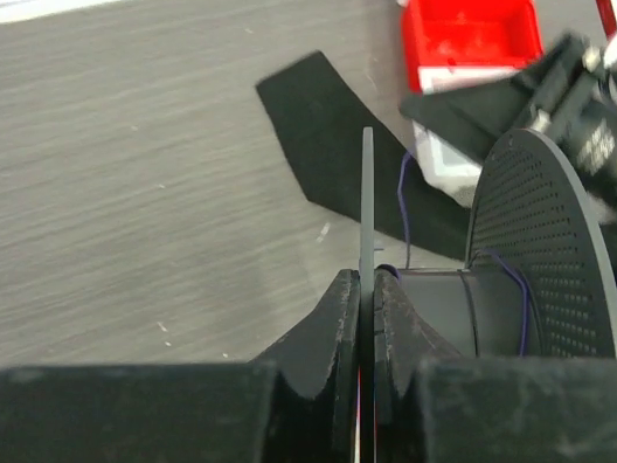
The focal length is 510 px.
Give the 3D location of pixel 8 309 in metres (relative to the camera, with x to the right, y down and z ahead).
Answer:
(-0.282, 0.073, 0.519)

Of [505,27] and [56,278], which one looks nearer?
[56,278]

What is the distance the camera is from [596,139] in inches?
11.42

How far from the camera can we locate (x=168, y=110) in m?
0.573

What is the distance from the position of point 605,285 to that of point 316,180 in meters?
0.446

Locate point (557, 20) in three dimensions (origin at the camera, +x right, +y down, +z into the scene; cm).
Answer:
(33.9, -28.7, 63.9)

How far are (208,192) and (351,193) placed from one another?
0.152 metres

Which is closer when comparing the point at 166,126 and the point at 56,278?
the point at 56,278

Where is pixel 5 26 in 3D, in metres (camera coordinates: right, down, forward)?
(-0.326, -0.223, 0.583)

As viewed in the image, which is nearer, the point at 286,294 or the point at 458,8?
the point at 286,294

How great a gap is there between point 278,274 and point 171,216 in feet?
0.416

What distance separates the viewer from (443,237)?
1.761ft

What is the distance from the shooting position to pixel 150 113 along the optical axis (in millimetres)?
571

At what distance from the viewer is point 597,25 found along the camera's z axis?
64.2cm

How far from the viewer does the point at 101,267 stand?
53.3 cm

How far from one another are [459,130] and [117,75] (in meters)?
0.408

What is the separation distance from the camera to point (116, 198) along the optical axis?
1.800 feet

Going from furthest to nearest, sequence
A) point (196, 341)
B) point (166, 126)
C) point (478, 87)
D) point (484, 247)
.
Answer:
point (166, 126) > point (196, 341) > point (478, 87) > point (484, 247)

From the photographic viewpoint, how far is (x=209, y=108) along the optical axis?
57.7cm

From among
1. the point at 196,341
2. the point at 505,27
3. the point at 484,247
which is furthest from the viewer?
the point at 505,27

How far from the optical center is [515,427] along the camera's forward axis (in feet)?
0.098

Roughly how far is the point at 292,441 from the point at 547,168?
144 mm

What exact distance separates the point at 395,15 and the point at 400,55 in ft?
0.184
